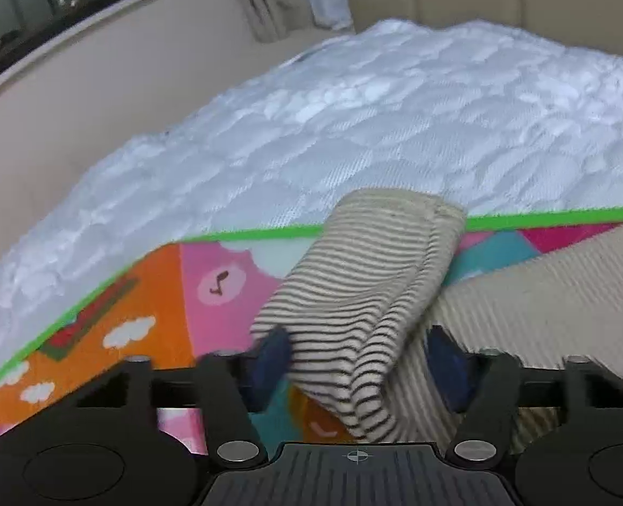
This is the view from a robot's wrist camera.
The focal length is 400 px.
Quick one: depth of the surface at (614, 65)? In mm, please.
309
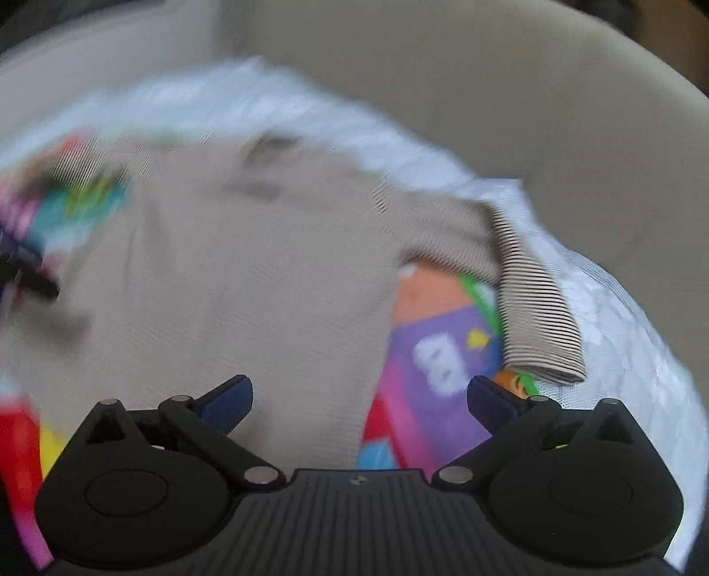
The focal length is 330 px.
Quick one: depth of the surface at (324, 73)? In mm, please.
614
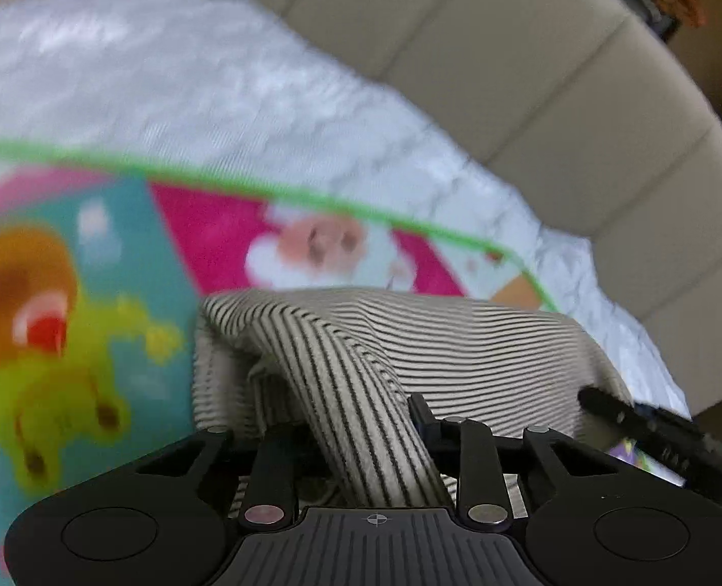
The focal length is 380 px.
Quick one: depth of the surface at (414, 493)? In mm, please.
80
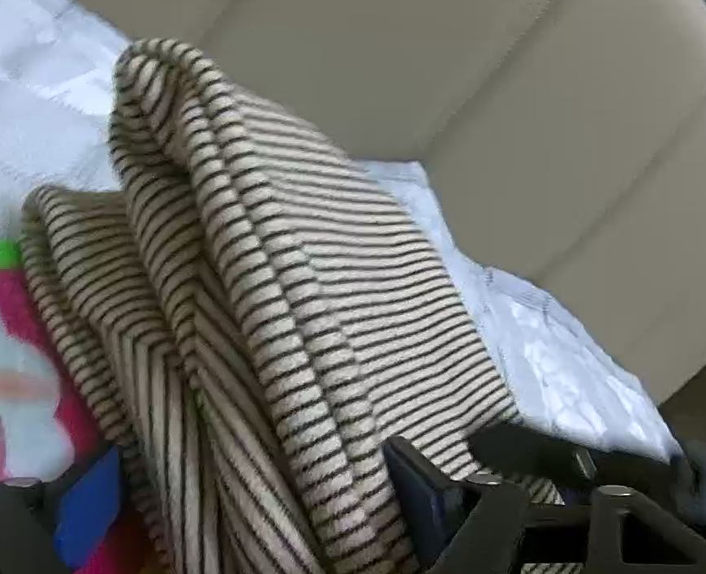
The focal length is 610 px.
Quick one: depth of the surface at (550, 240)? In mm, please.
518
